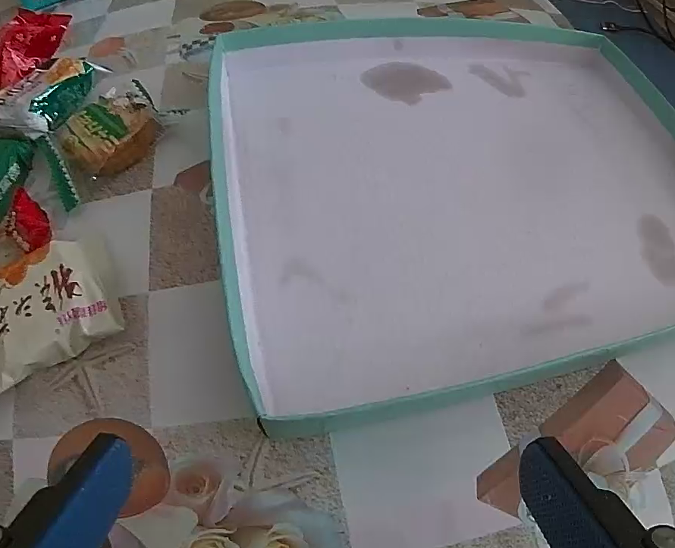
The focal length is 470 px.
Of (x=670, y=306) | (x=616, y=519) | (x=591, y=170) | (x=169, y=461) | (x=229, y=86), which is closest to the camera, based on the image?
(x=616, y=519)

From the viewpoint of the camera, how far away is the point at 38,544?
0.057 meters

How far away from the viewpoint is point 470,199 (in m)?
0.221

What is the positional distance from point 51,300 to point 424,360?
15.3cm

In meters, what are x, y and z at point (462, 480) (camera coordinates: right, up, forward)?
(0.046, -0.074, 0.153)

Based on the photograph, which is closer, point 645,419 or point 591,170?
point 645,419

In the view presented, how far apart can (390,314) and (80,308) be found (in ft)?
0.412

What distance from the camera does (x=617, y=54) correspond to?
0.921ft

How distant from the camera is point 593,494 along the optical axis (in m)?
0.074

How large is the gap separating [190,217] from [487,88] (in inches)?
7.91

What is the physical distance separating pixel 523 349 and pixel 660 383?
75 mm

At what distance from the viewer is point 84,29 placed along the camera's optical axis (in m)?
0.323

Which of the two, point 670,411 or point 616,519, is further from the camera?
point 670,411

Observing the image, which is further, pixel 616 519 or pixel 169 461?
pixel 169 461

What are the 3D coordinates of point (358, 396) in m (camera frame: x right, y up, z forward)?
(0.008, -0.045, 0.169)

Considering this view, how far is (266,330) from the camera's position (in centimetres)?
18.1

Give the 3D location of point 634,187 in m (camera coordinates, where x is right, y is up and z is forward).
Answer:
(0.178, 0.054, 0.236)

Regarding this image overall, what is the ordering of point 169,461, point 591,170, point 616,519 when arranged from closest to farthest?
1. point 616,519
2. point 169,461
3. point 591,170

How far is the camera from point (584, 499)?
0.074 metres

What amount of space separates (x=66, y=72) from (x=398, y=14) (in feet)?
0.809

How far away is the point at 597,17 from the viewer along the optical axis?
373 mm

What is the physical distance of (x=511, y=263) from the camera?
202 millimetres

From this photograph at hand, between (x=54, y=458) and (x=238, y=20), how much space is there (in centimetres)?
31.8
